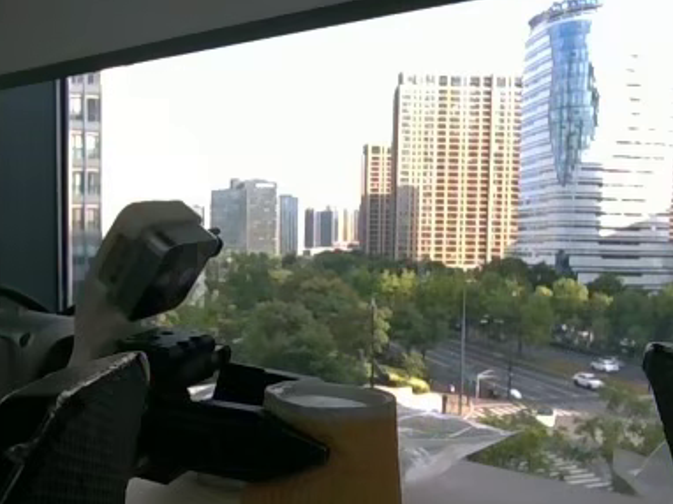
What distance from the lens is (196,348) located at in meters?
0.28

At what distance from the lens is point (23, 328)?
318mm

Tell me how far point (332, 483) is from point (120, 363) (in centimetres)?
16.5

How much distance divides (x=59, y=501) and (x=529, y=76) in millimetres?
916

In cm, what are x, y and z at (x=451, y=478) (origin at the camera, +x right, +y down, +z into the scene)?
(10.8, 21.4, 64.7)

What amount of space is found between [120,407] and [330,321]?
3.001ft

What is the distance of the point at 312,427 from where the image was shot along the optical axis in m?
0.24

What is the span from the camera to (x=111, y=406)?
8.5 cm

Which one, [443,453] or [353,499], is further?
[443,453]

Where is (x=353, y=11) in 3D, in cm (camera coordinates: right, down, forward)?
(1.9, -28.2, 84.2)

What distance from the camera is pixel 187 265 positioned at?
28.6 centimetres

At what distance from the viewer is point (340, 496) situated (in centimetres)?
24.0

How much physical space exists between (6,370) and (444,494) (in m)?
0.42

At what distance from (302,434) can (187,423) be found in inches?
1.67

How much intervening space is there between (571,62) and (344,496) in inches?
30.59

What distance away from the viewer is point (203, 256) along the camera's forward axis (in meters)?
0.29

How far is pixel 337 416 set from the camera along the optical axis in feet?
0.79

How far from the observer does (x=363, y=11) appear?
0.84 meters

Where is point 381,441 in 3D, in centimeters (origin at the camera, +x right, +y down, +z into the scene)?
(1.6, 6.8, 24.8)
